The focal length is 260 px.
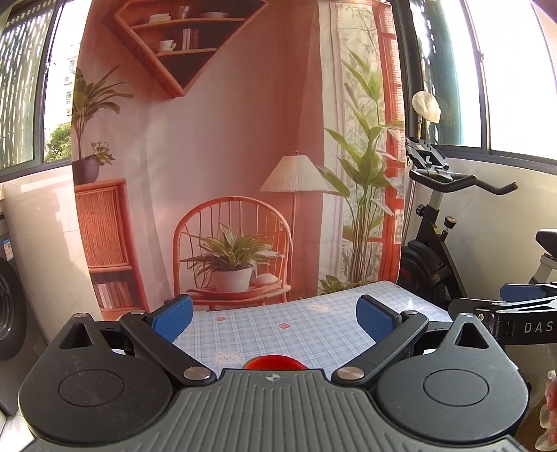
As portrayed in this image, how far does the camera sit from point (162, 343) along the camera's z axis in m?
0.075

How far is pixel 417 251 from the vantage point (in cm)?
103.0

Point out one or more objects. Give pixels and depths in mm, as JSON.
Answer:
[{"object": "red bowl", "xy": [273, 362], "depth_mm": 445}]

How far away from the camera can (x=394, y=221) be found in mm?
972

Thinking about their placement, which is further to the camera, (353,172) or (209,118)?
(353,172)

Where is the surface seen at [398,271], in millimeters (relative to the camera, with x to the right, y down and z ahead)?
(532, 161, 1025)

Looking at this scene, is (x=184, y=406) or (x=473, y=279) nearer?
(x=184, y=406)

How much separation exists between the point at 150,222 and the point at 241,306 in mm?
418

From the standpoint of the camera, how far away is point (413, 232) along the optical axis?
115.8 centimetres

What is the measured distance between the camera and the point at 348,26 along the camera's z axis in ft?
2.308

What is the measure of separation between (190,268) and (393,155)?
833 millimetres

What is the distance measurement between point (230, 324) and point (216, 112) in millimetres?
597

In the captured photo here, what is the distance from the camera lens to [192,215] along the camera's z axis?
76.7 cm

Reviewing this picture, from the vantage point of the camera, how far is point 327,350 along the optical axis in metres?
0.550

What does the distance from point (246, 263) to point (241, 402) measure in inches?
32.18

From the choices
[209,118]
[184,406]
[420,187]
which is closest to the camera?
[184,406]

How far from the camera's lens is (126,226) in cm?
71.5

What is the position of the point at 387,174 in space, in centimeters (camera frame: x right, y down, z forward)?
(43.0, -22.6, 90.8)
